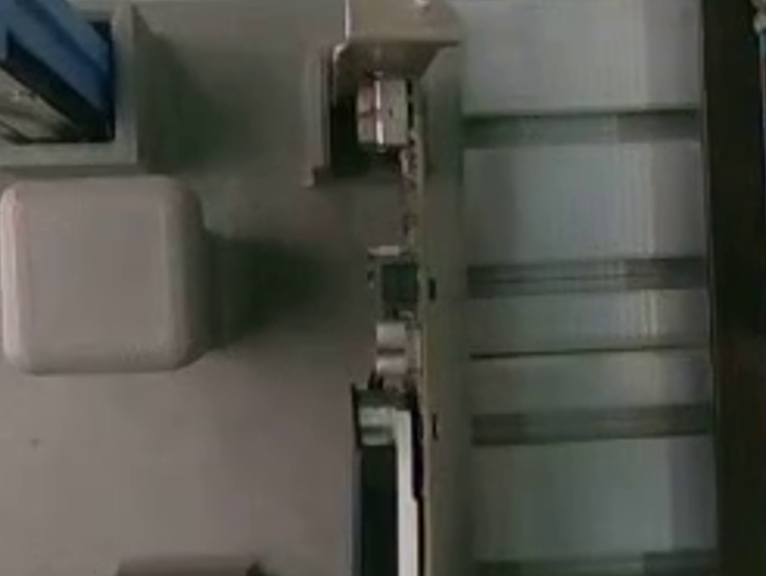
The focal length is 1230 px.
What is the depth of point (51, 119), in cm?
26.0
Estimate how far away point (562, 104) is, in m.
0.327
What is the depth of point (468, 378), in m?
0.328
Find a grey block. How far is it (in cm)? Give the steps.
Position in the image: (104, 284)
Endpoints: (2, 279), (205, 272)
Apparent size = √((205 - 2)² + (279 - 272)²) = 203 px
Actual size ≈ 3.0 cm
Depth = focal length · actual size / apparent size = 1230 · 3.0 / 203 = 18.2 cm
